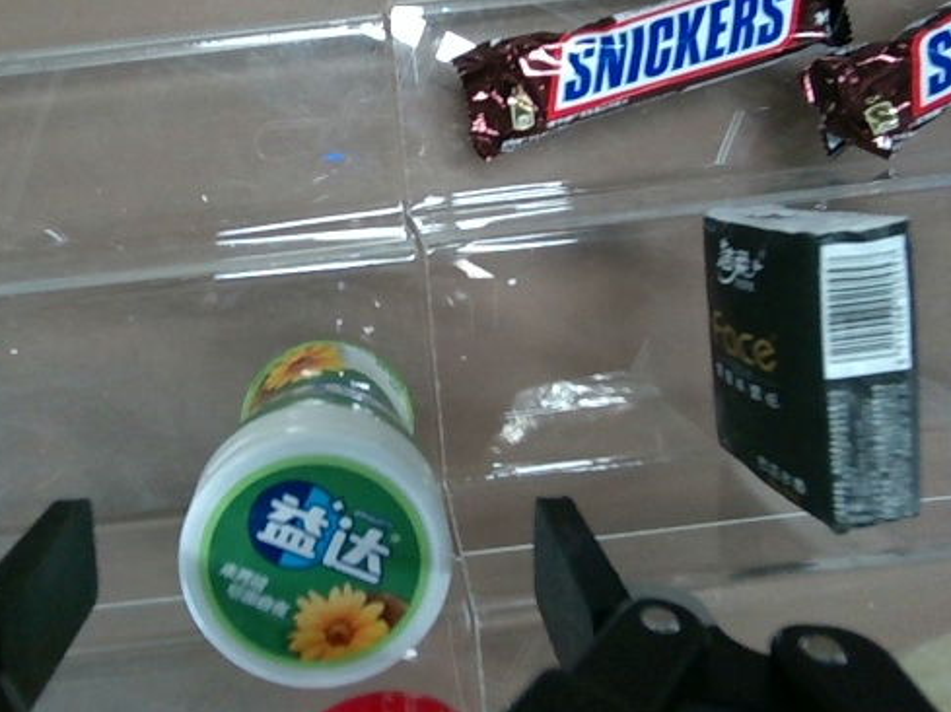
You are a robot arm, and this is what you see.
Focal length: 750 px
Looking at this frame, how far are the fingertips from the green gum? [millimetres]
11 mm
